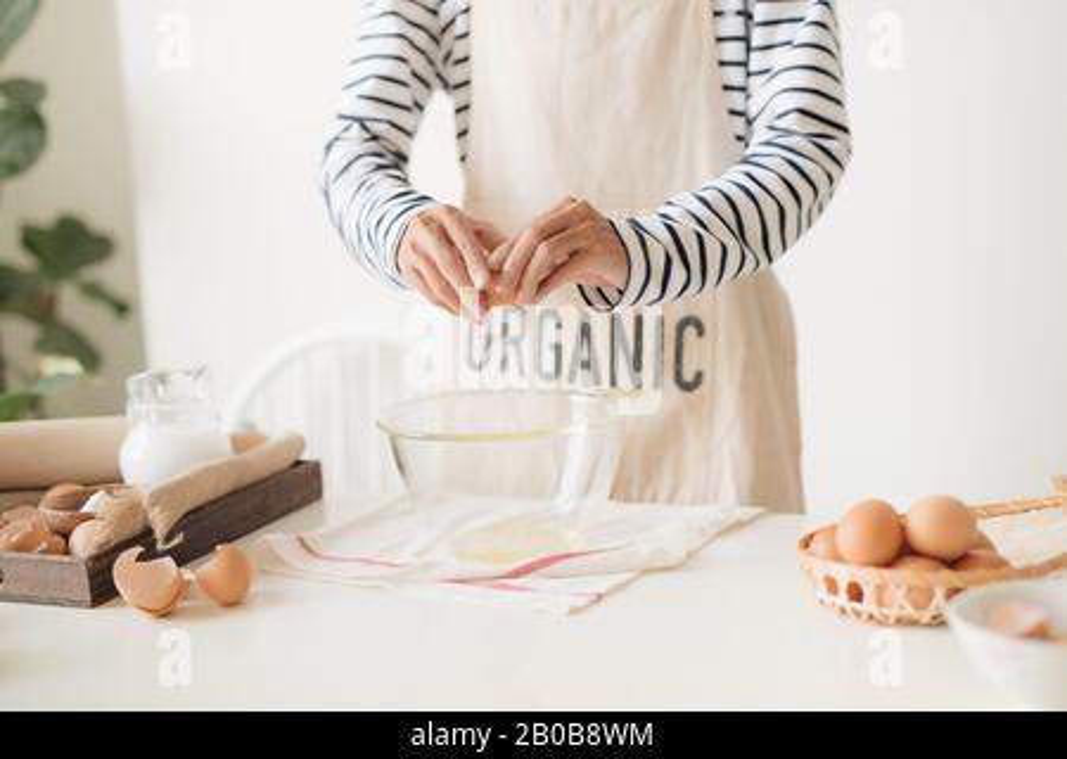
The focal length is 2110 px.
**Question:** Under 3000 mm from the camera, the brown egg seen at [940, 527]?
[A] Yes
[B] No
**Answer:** A

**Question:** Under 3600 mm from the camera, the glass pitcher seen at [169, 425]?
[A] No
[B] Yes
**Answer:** B

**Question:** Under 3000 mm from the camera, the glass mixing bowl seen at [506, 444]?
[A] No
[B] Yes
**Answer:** B

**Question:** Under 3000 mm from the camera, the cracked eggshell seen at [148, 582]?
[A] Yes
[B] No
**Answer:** A

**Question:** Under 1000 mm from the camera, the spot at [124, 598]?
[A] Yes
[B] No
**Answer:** B

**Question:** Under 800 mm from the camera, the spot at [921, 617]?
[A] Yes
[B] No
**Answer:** B

